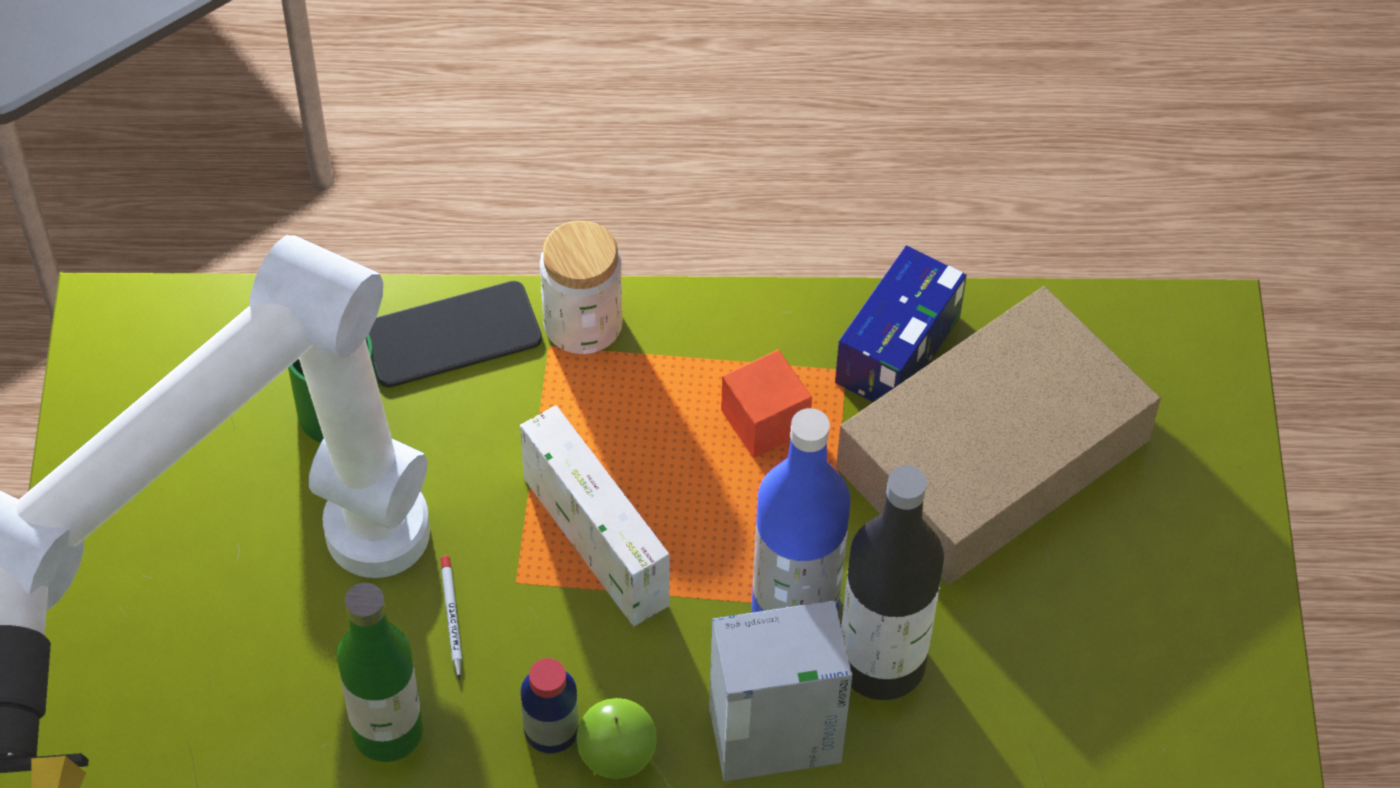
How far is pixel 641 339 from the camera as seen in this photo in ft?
8.817

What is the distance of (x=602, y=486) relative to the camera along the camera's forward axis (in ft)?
8.184

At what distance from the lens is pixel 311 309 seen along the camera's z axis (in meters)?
2.182

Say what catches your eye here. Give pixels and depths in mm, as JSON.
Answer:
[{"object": "jar", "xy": [581, 287], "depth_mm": 2586}, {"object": "pen", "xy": [451, 613], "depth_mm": 2521}]

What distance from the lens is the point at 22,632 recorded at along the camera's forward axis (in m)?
2.135

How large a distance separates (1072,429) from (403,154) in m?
1.428

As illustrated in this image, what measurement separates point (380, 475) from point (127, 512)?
28.0cm

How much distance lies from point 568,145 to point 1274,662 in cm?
151.4

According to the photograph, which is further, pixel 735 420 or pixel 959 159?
pixel 959 159

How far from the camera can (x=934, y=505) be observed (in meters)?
2.511

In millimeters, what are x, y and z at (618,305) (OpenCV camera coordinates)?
(-74, -80, 2644)

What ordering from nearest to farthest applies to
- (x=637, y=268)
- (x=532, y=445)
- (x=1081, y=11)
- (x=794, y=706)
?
(x=794, y=706) < (x=532, y=445) < (x=637, y=268) < (x=1081, y=11)

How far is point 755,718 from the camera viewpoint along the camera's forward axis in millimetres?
2357

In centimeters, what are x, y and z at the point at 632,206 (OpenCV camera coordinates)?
(-8.6, -23.9, 370.7)

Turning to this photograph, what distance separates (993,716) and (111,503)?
0.779m

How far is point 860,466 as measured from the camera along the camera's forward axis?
256.7 centimetres

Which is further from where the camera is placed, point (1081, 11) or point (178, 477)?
point (1081, 11)

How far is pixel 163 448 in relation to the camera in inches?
85.89
